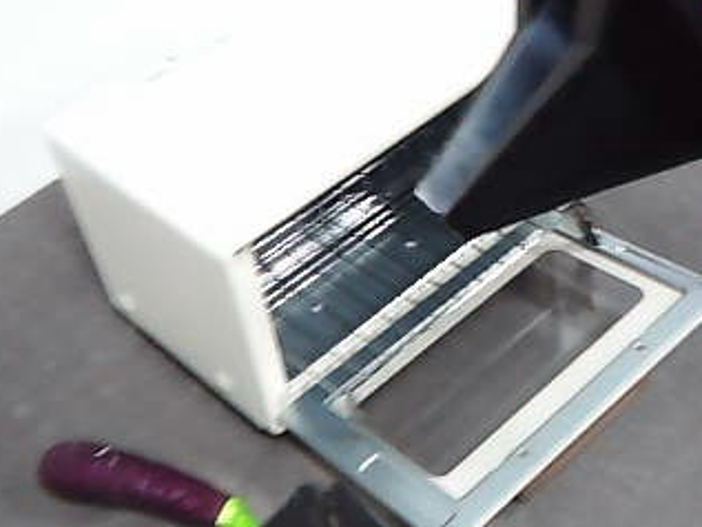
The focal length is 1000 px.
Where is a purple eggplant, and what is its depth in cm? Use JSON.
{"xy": [89, 472], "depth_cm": 67.4}
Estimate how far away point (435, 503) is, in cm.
61.0
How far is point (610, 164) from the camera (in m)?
0.282
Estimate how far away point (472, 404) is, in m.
0.713
